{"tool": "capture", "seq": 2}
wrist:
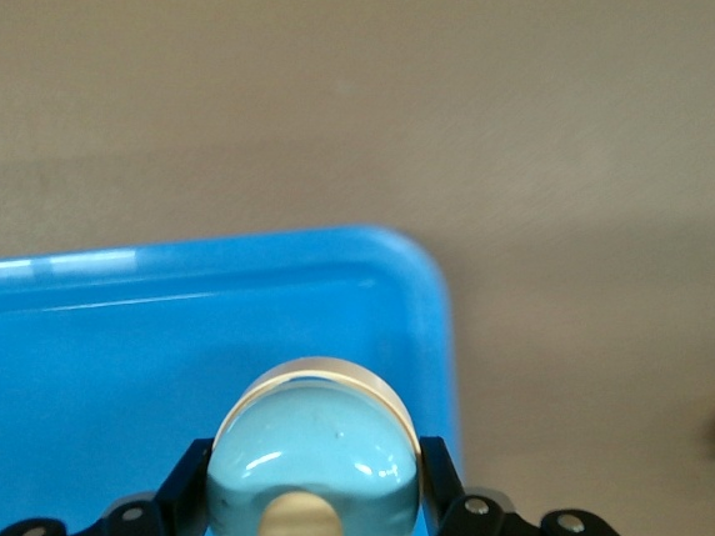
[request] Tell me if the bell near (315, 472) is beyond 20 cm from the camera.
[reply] no
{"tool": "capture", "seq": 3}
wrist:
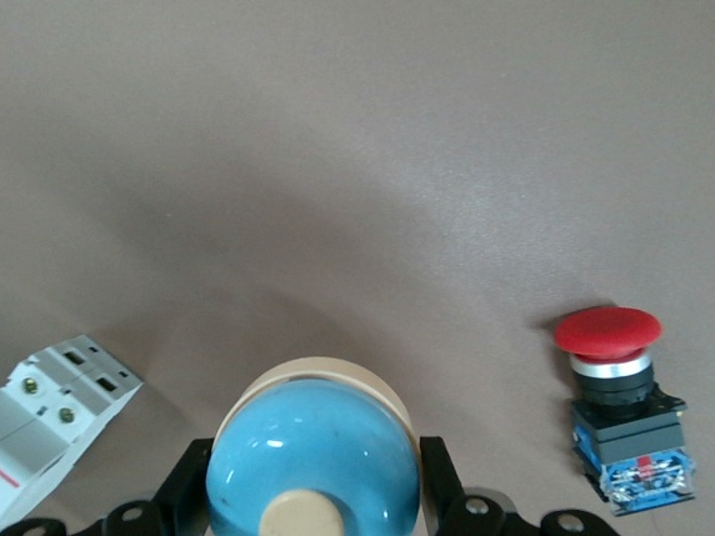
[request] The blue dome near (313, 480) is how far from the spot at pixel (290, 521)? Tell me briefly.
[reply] It comes to 1.0 cm.
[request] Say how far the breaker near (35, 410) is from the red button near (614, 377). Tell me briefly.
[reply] I'd say 21.7 cm.
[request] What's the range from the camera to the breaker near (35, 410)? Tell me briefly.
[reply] Looks like 17.5 cm.
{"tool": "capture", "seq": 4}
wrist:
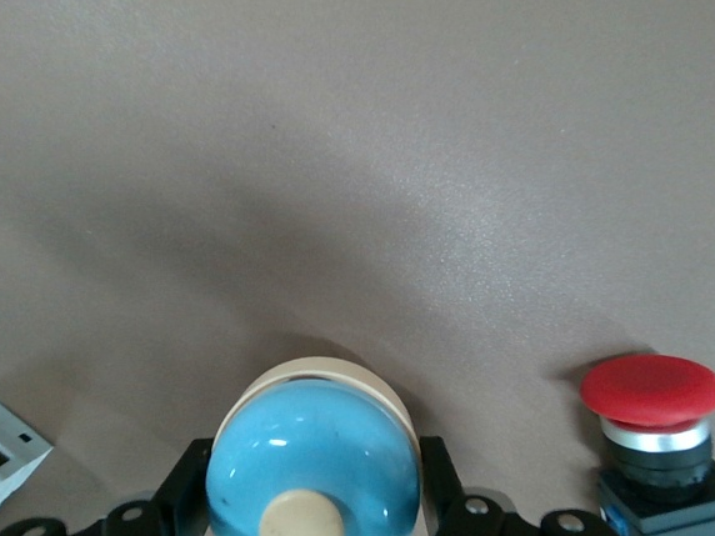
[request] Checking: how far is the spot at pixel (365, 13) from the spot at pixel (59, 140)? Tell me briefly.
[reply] ~10.8 cm
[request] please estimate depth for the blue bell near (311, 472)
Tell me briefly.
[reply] 11.3 cm or so.
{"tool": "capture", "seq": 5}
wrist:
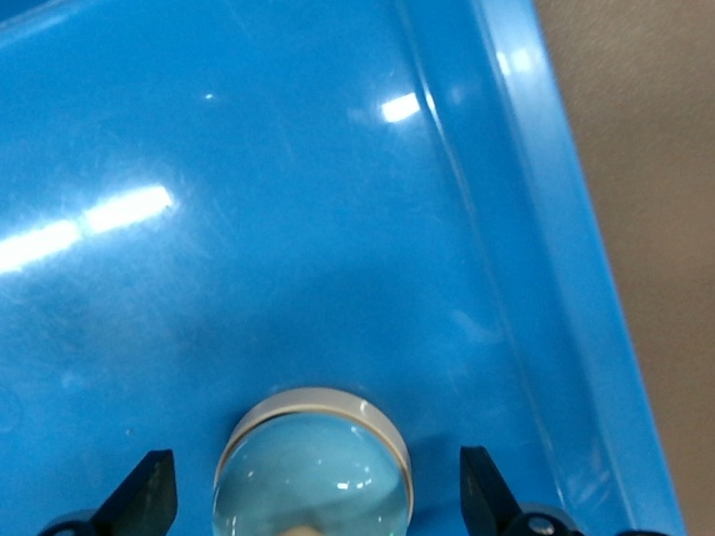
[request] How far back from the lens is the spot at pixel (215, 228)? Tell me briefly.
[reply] I'd say 14.9 cm.
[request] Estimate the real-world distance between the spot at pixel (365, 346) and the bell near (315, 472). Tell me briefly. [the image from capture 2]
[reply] It's about 11.3 cm.
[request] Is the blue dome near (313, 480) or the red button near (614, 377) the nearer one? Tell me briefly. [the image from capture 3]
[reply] The blue dome, by the look of it.
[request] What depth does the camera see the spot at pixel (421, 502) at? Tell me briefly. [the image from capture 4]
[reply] Roughly 14.0 cm from the viewpoint.
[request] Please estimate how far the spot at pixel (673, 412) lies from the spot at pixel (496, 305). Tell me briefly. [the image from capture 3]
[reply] Estimated: 7.6 cm.
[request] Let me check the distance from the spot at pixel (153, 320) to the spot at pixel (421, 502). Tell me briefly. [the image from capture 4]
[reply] It's about 10.5 cm.
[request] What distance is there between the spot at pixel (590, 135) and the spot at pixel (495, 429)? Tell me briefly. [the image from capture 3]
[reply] roughly 13.1 cm
